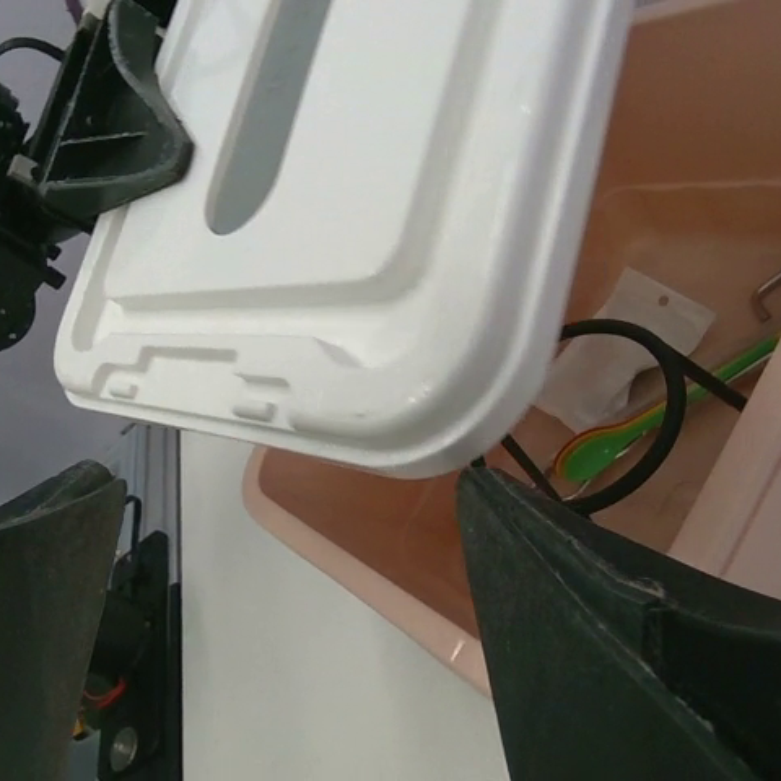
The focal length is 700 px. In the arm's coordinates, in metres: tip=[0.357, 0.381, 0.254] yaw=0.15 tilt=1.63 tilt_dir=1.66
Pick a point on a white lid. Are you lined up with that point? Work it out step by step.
White lid: at (316, 309)
Spot straight below the gripper: (695, 750)
Gap right in the picture ≈ 0.008 m, after correcting for the viewing angle (in raw pixels, the point is left of the landing spot)
Gap up in the picture ≈ 0.049 m
Picture right, in the arm's axes = (cos(yaw), sin(yaw)) = (cos(0.15), sin(0.15)) = (0.989, 0.149)
Picture up, in the arm's axes = (-sin(yaw), cos(yaw)) = (-0.149, 0.989)
Move = gap right × picture right + gap up × picture up = 0.008 × (0.989, 0.149) + 0.049 × (-0.149, 0.989) = (0.001, 0.050) m
New position = tip + move = (0.357, 0.381) + (0.001, 0.050) = (0.358, 0.431) m
Distance to move = √(0.001² + 0.050²) = 0.050 m
Lined up (within 0.02 m)? 0.050 ≥ 0.02, so no
